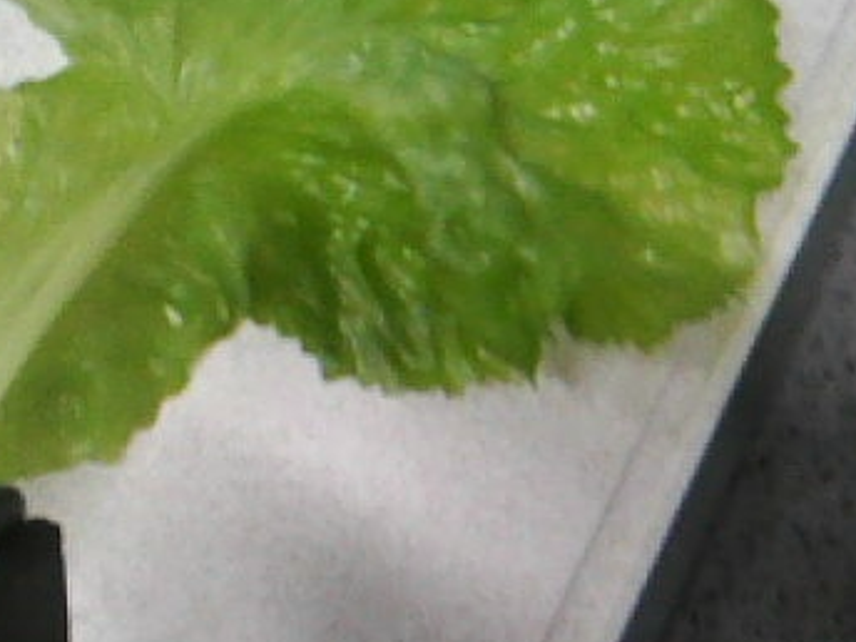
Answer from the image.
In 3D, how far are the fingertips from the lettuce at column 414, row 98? It measures 3.2 inches.
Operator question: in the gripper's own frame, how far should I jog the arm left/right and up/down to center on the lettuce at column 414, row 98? You'd move 0.3 inches to the left and 1.0 inches up.
